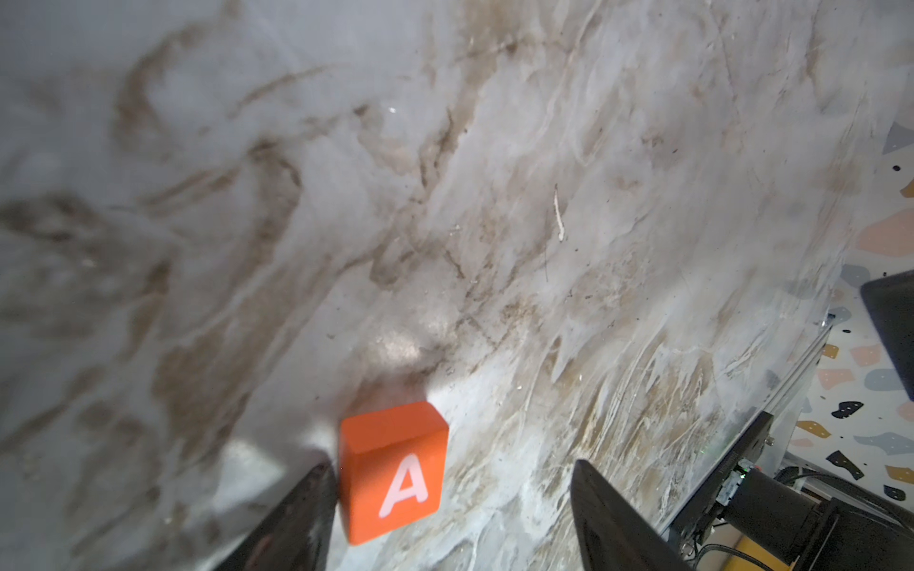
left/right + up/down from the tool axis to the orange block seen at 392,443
1.6 cm left, then 1.4 cm up.
